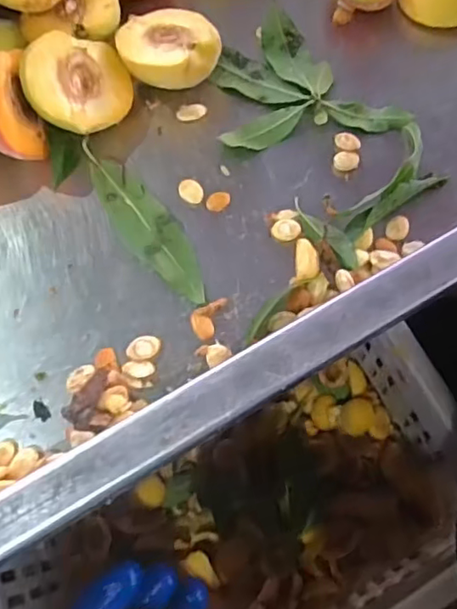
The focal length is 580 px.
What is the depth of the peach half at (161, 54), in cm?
35.3
